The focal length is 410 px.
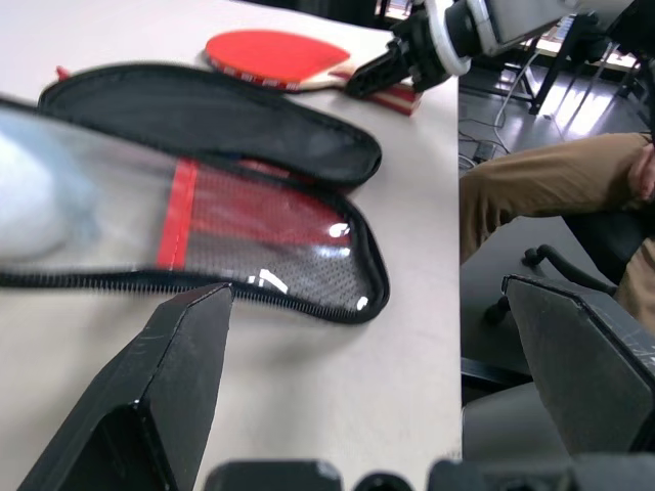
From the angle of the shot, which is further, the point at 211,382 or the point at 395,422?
the point at 395,422

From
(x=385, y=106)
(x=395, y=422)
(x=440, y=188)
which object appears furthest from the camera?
(x=385, y=106)

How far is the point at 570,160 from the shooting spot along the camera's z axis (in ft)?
2.711

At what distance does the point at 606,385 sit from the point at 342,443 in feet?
0.401

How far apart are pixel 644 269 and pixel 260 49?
75.2 cm

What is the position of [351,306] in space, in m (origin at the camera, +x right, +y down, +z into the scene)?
(0.012, 0.028, 0.208)

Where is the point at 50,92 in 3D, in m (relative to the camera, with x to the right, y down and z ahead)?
(-0.216, -0.125, 0.309)

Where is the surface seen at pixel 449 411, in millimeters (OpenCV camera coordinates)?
(56, 73, 182)

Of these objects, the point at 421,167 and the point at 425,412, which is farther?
the point at 421,167

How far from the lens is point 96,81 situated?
1.108 feet

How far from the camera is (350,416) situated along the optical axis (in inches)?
6.88

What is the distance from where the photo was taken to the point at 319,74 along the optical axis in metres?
0.408

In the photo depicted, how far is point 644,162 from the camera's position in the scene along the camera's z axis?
2.530ft

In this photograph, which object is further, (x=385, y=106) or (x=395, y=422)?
(x=385, y=106)

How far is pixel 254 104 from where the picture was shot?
0.359m

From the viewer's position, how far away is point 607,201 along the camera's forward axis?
818mm

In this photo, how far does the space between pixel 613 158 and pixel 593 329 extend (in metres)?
0.933

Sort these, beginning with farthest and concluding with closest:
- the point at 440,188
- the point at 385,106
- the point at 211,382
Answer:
1. the point at 385,106
2. the point at 440,188
3. the point at 211,382

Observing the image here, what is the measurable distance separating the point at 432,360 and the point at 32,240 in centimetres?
21.0

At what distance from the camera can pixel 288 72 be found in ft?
1.312

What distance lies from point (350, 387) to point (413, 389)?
0.099 ft

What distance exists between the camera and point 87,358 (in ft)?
0.583

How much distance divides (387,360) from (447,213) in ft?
0.443
